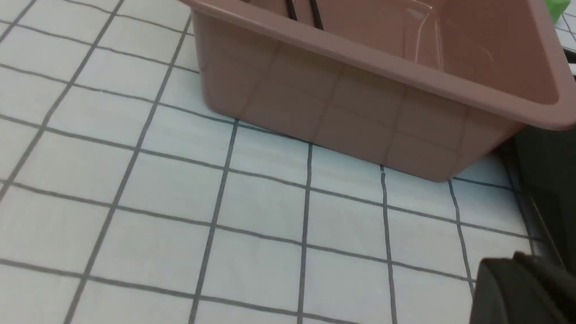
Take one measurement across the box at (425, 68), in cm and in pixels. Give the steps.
True size ~ 21.0 cm
Opposite edges: (199, 68), (570, 68)
Size in pixels = 570 - 199 = 371 px
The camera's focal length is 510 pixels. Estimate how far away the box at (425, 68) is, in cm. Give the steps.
Depth = focal length * true size / size in pixels = 510 * 21.0 / 371 = 28.9 cm
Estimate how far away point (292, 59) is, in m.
0.257
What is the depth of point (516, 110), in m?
0.249
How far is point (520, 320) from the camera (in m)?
0.091
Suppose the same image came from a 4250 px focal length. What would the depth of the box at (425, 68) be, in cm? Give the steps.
Depth = focal length * true size / size in pixels = 4250 * 21.0 / 371 = 240.6 cm
